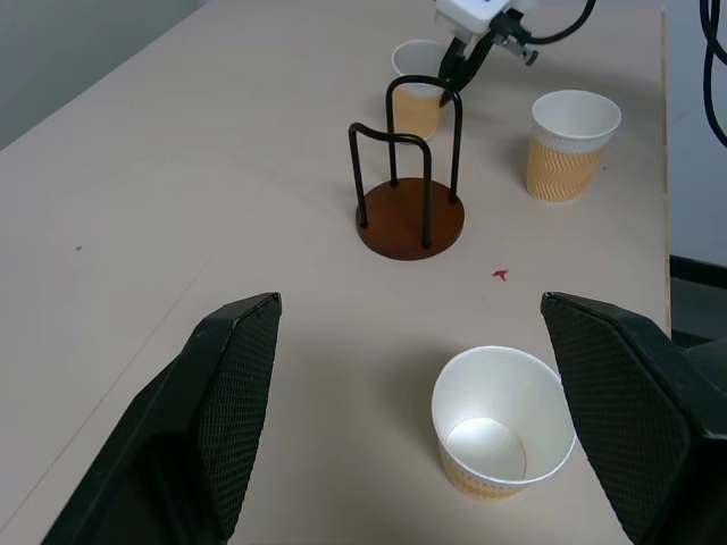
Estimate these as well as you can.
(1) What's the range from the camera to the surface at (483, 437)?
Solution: Close to 29.8 centimeters.
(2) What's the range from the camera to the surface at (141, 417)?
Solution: Close to 6.1 centimeters.
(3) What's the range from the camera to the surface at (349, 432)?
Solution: Close to 31.1 centimeters.
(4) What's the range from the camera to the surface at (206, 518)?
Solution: Close to 6.6 centimeters.
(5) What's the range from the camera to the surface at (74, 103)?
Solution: Close to 64.1 centimeters.
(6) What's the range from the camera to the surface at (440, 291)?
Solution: Close to 37.8 centimeters.
